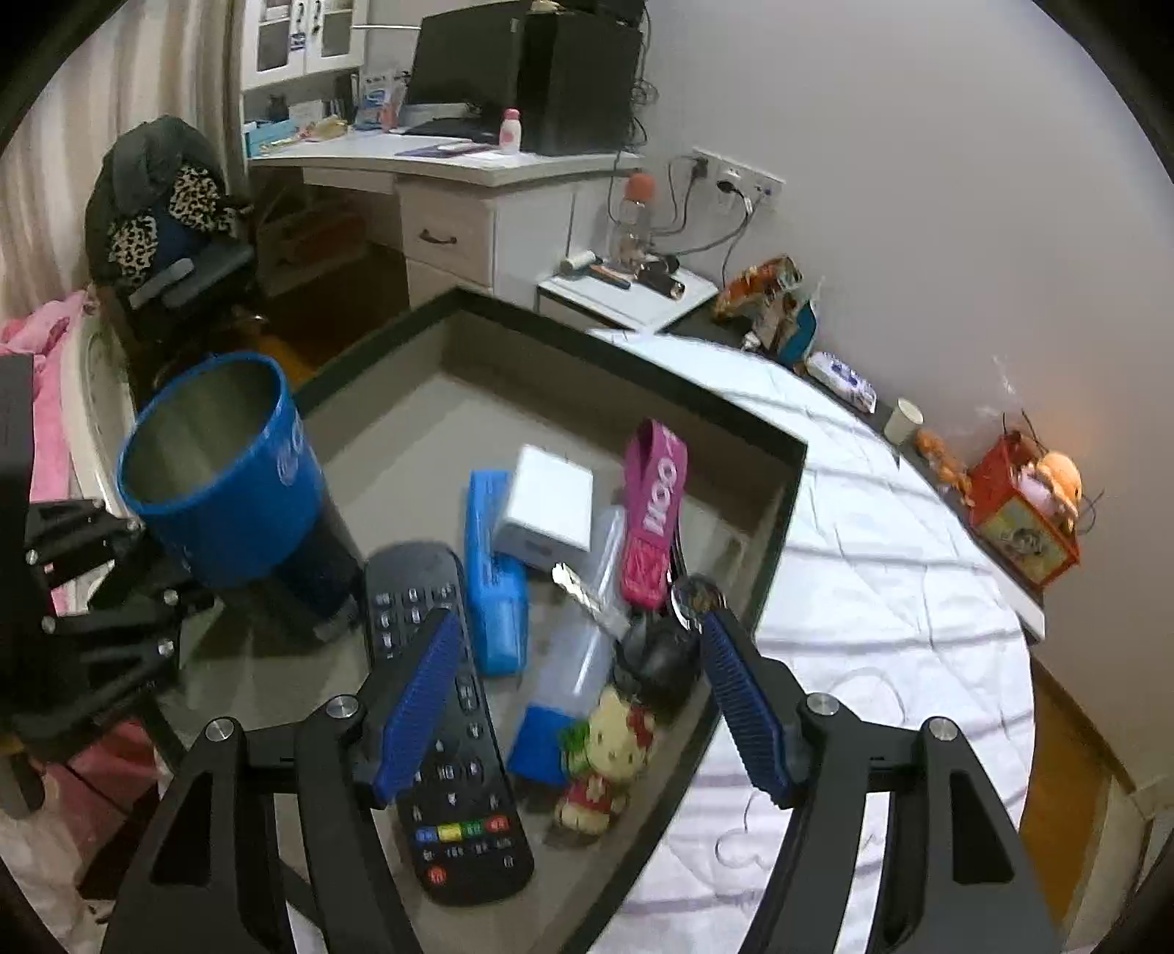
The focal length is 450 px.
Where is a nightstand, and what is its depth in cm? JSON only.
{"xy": [623, 293], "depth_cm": 94.3}
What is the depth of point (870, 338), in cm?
86.0
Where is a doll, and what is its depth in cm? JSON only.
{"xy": [608, 756], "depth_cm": 14.6}
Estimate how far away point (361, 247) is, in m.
1.815
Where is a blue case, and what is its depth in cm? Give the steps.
Pixel: (491, 572)
Edge pixels: (465, 574), (526, 572)
Size in pixels = sqrt((526 - 465)^2 + (574 - 572)^2) = 61 px
Actual size: about 2.6 cm
Depth = focal length * actual size / size in pixels = 450 * 2.6 / 61 = 19.2 cm
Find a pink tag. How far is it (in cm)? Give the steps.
Pixel: (653, 505)
Edge pixels: (625, 513), (678, 518)
Size in pixels = sqrt((678 - 625)^2 + (518 - 513)^2) = 53 px
Actual size: about 2.5 cm
Depth = focal length * actual size / size in pixels = 450 * 2.5 / 53 = 21.2 cm
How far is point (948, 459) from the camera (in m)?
0.811
